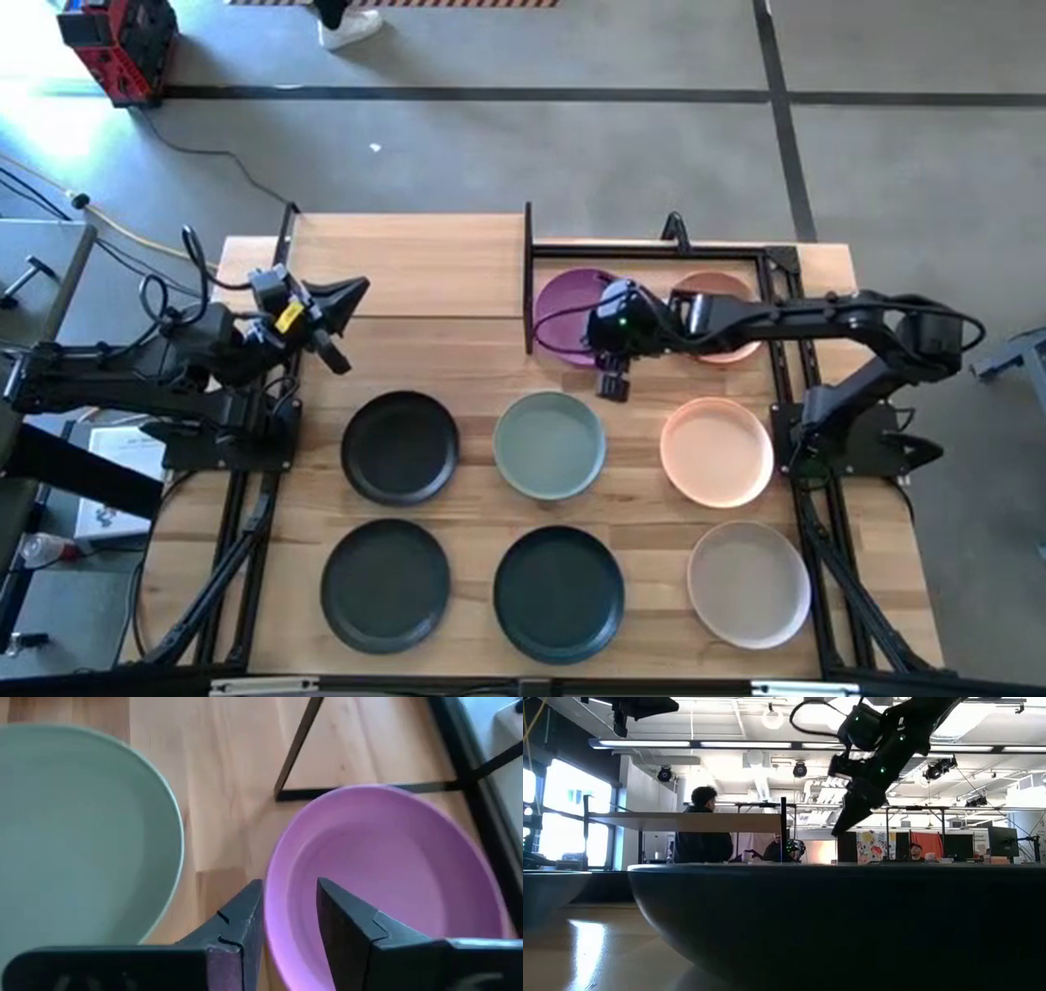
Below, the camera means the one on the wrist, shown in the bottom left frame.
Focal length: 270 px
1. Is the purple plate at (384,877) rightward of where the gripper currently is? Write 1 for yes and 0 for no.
1
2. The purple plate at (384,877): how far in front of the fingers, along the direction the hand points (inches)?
4.3 inches
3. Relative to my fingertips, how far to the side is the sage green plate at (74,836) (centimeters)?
14.9 centimeters to the left
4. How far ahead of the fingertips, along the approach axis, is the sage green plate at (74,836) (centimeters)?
8.4 centimeters
